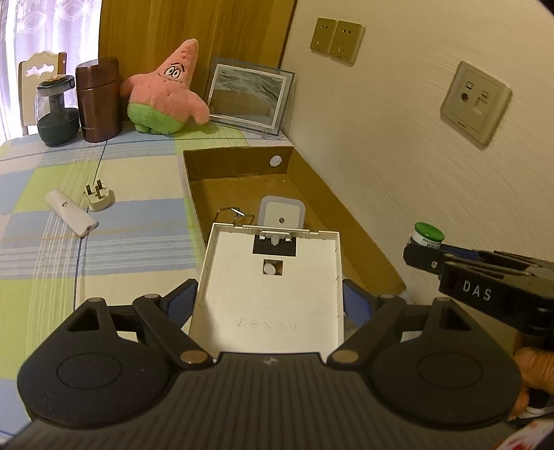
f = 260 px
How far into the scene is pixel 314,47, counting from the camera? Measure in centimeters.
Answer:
Pixel 314,47 sits about 50.2cm away.
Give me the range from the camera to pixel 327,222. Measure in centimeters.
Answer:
About 42.7cm from the camera.
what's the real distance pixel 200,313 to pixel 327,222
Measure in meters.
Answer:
About 0.322m apart.
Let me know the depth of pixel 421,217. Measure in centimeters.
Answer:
I'd say 33.4cm.
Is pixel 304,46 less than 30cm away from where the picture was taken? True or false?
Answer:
false
